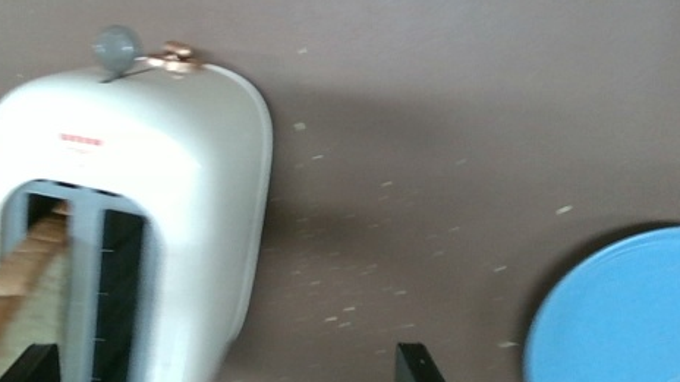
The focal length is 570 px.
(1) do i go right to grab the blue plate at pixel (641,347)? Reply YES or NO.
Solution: YES
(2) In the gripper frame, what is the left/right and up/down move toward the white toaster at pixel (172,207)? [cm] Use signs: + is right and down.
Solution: -3.5, -2.1
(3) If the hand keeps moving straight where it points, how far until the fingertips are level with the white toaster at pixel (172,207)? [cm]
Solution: 10.9
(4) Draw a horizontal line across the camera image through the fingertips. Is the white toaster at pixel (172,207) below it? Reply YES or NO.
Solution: NO
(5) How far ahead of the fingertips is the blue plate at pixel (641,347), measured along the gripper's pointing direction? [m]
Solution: 0.229
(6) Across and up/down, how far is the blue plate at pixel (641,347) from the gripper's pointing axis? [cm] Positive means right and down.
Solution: 27.7, 10.6
